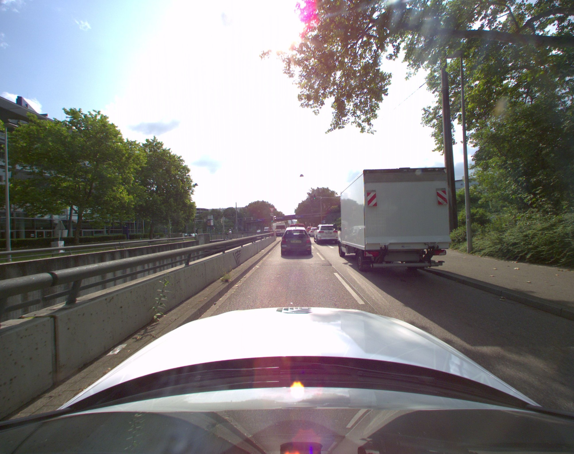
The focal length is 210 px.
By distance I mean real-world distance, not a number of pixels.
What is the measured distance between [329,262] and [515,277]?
18.7 ft

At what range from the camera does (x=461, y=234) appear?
977 cm

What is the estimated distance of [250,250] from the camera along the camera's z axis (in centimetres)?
1046

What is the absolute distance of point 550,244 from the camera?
6.23 metres

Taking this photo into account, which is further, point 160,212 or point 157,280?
point 160,212

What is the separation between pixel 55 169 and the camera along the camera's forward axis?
21001 mm

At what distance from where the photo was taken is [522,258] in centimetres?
725

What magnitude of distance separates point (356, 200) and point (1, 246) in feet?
122

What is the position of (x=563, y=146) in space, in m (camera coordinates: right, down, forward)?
(9.24, -2.63, 7.28)

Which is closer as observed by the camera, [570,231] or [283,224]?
[570,231]

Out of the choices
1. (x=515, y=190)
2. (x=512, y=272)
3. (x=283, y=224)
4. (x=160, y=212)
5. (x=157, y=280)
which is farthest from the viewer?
(x=283, y=224)

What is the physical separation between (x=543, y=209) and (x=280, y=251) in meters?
11.8

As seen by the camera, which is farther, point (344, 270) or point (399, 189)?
point (344, 270)

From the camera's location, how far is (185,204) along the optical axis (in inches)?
1523

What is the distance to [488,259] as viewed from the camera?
761 cm

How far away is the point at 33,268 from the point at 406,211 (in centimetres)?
1359

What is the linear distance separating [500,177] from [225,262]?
11.7 metres

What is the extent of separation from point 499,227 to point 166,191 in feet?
129

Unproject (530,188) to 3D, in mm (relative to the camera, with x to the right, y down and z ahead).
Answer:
(9148, -1401, 8197)

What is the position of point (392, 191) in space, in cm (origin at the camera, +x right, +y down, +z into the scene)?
(309, -102, 655)

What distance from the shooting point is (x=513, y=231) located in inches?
286

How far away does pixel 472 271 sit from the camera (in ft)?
19.9

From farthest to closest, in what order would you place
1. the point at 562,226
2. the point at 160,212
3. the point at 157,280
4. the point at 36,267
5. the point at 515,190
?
the point at 160,212
the point at 157,280
the point at 515,190
the point at 36,267
the point at 562,226
